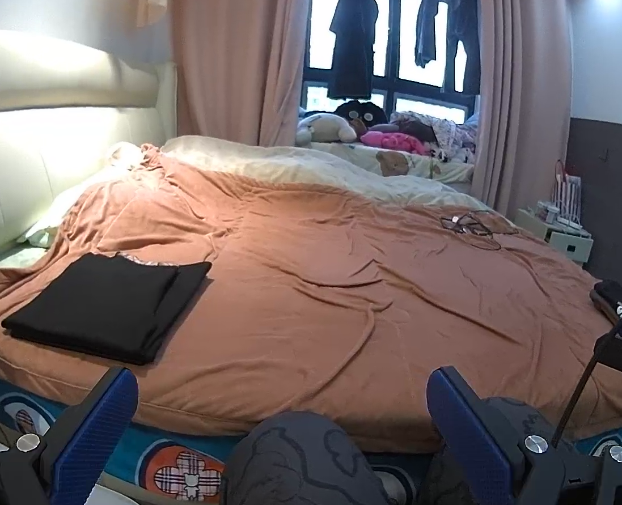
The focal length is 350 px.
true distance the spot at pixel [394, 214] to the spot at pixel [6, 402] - 1.25m
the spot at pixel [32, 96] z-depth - 0.72m
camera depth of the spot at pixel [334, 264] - 0.80m
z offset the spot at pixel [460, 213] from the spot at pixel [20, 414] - 0.95m
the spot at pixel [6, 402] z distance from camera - 0.36m
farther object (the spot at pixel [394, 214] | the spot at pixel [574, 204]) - the spot at pixel [574, 204]
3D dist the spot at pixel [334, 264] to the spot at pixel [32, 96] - 1.02m
